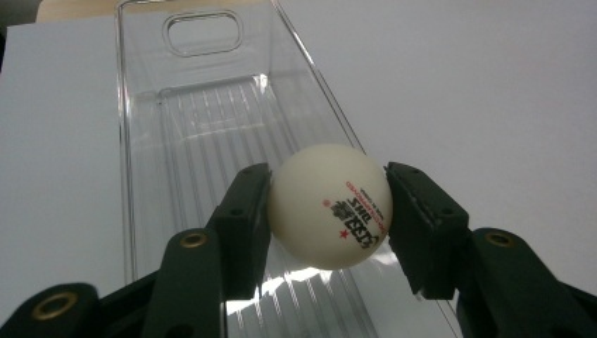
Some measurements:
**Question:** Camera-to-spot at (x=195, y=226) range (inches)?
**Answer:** 7.4 inches.

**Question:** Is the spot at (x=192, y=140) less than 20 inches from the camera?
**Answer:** Yes.

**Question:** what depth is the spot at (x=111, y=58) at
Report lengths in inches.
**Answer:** 10.5 inches.

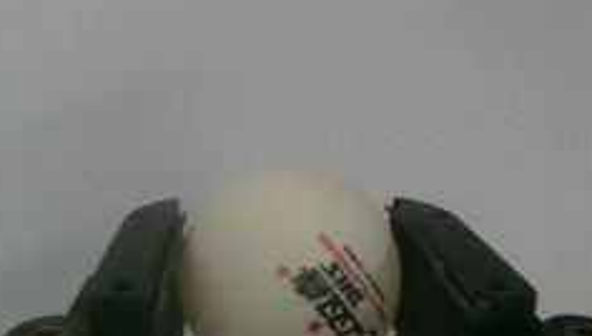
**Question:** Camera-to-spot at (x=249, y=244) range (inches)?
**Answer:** 2.8 inches.

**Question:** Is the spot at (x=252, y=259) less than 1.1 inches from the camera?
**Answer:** No.

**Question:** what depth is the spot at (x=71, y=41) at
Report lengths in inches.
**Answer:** 8.0 inches.

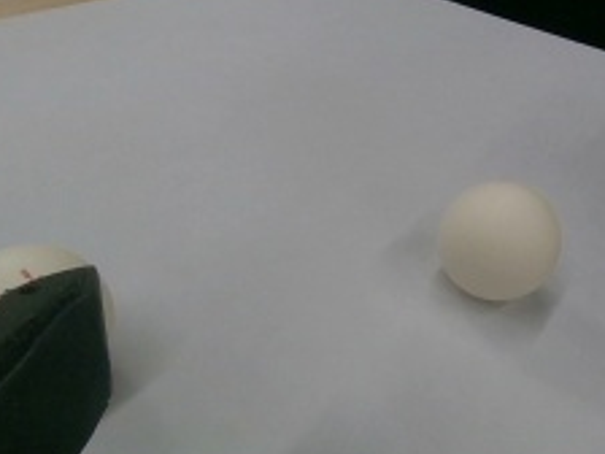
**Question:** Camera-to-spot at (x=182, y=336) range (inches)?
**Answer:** 7.1 inches.

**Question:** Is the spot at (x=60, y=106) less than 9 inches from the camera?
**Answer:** No.

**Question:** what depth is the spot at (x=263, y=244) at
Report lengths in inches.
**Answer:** 8.5 inches.

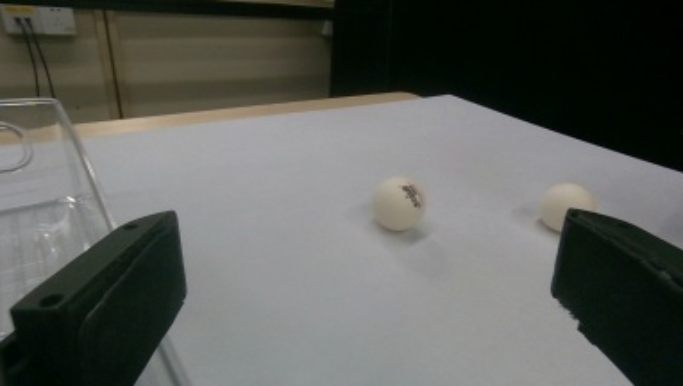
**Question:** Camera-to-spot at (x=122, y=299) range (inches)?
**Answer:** 2.4 inches.

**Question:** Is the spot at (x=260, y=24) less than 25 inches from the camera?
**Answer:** No.

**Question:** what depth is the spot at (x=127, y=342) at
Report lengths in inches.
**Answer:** 2.5 inches.

